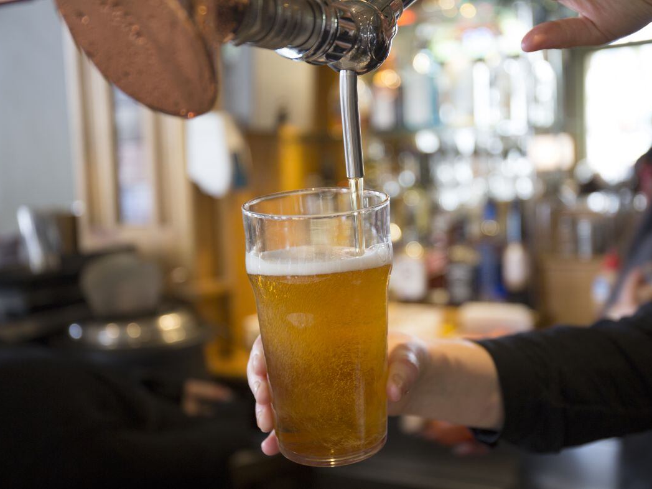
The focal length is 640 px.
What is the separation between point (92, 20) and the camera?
18.5 inches

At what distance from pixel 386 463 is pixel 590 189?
279 cm

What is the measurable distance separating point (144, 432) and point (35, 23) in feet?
12.4

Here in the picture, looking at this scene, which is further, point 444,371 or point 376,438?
point 444,371

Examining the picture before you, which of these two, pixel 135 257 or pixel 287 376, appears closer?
pixel 287 376

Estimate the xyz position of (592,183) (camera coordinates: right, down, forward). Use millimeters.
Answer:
(1758, -404, 4204)

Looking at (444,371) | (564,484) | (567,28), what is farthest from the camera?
(564,484)

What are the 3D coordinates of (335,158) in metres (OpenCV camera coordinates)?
(0.06, -0.55, 4.07)

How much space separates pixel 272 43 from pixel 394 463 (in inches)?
73.1

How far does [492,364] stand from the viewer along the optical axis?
979mm

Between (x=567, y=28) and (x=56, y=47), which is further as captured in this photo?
(x=56, y=47)

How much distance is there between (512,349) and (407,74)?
117 inches

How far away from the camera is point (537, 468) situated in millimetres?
2153

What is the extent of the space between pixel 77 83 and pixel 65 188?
1.79m

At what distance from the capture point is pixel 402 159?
400 centimetres

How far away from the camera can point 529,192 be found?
3.62 m

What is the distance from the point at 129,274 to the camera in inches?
97.9

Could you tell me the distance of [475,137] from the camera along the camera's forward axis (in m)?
3.74

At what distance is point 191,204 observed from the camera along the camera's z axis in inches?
119

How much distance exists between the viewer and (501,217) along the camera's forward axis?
12.1 feet

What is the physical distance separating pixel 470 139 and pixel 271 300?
3301 mm

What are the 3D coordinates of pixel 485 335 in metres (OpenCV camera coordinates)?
(0.72, 0.41, 2.89)

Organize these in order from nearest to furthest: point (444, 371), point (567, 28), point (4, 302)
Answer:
point (567, 28)
point (444, 371)
point (4, 302)
